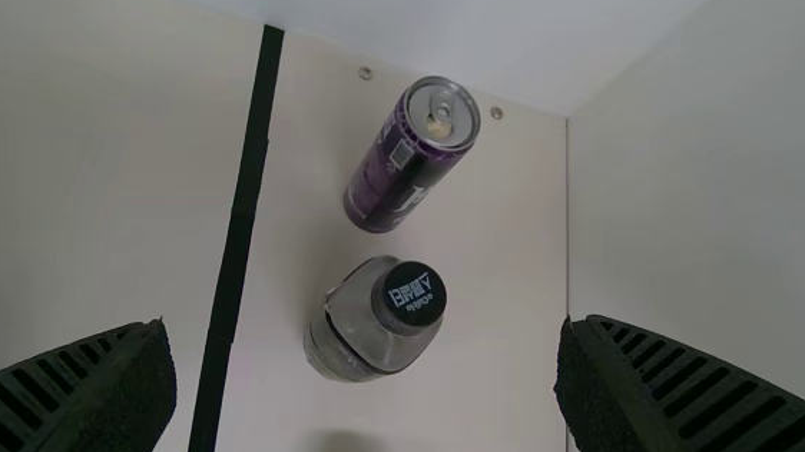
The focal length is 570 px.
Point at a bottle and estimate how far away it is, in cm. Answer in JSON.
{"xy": [381, 316], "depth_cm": 31.0}
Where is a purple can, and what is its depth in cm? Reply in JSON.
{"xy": [428, 133], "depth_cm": 36.0}
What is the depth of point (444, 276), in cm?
50.7
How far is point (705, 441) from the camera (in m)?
0.07
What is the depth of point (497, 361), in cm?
50.6
